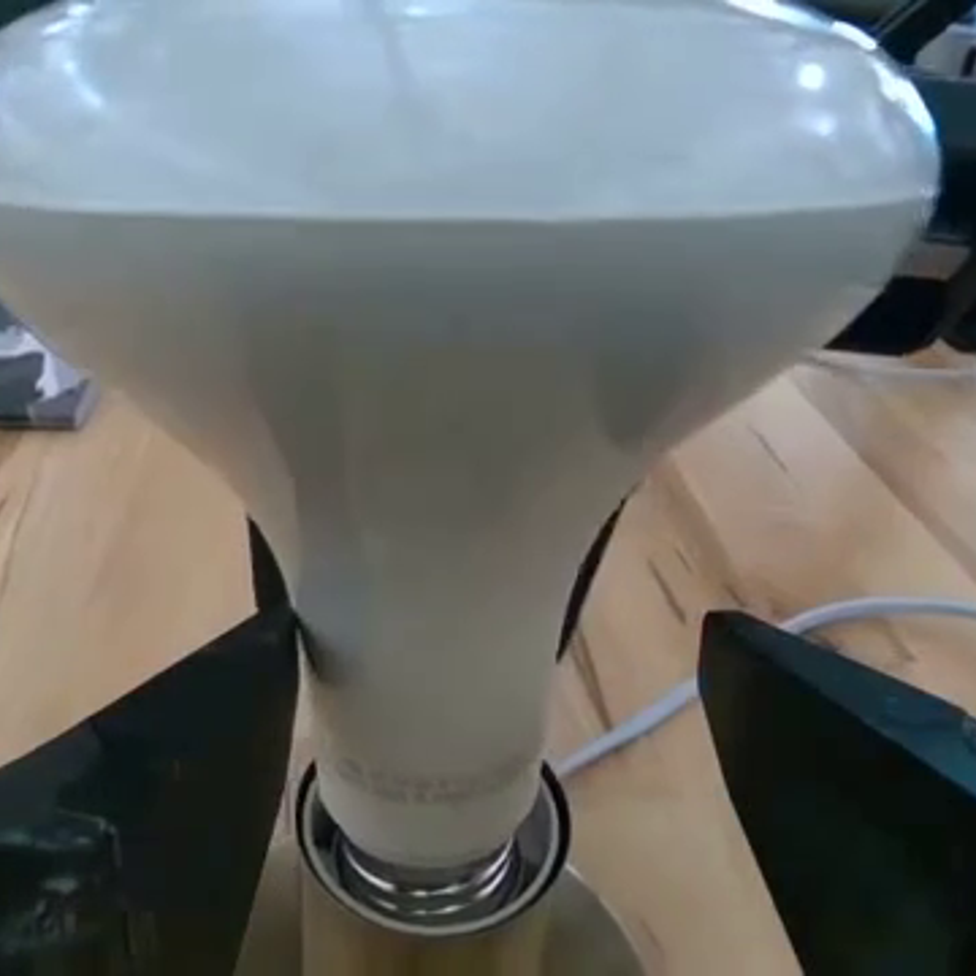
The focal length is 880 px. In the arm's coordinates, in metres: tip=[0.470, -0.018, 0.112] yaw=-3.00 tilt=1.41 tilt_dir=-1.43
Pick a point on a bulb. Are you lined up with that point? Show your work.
Bulb: at (435, 239)
Going straight down, the gripper lands at: (505, 729)
Gap right in the picture ≈ -0.012 m
Gap up in the picture ≈ -0.027 m, ignoring height (the point only appears above the landing spot because of the viewpoint)
Picture right, in the arm's axes = (cos(yaw), sin(yaw)) = (cos(-3.00), sin(-3.00)) = (-0.990, -0.141)
Picture up, in the arm's axes = (-sin(yaw), cos(yaw)) = (0.141, -0.990)
Move = gap right × picture right + gap up × picture up = -0.012 × (-0.990, -0.141) + (-0.027) × (0.141, -0.990) = (0.008, 0.028) m
Goal = tip + move = (0.470, -0.018) + (0.008, 0.028) = (0.478, 0.010) m
Distance to move = √(0.008² + 0.028²) = 0.029 m
Lined up (within 0.02 m)? 0.029 ≥ 0.02, so no
